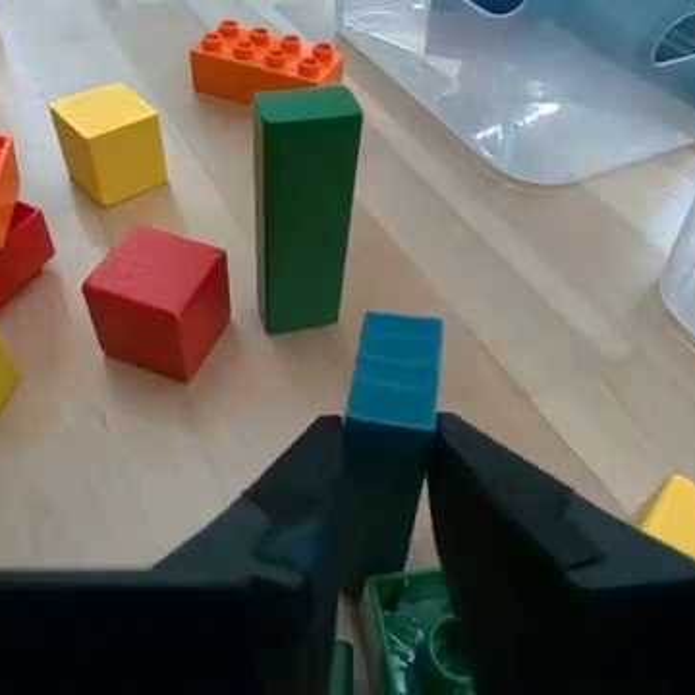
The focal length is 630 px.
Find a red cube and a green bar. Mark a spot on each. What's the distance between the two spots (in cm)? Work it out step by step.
Red cube: pixel (157, 286), depth ≈ 17.1 cm
Green bar: pixel (307, 118), depth ≈ 14.6 cm
Gap in the image plane ≈ 5.6 cm
Depth gap = 17.1 - 14.6 = 2.5 cm
Straight-line distance = √(gap in the image plane² + depth gap²) = √(5.6² + 2.5²) = 6.1 cm
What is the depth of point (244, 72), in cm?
28.2
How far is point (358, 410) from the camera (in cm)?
9.8
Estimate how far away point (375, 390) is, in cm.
10.1
